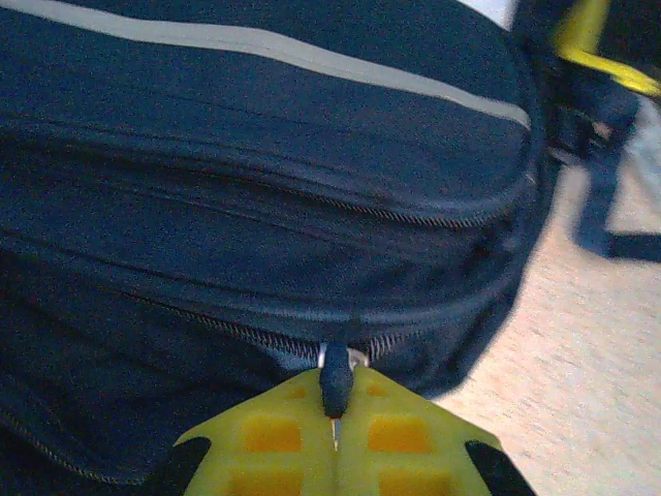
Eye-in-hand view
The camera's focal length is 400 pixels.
camera distance difference point (570, 244) vs point (253, 310) (cm): 18.6
depth of point (559, 404) (cm): 25.5
point (323, 324) range from camera (cm): 10.5
distance from camera to point (416, 474) (cm): 5.7
est. distance point (570, 244) to point (323, 324) (cm): 25.5
depth to point (634, 247) (cm): 28.8
estimated depth of point (534, 346) (cm): 26.0
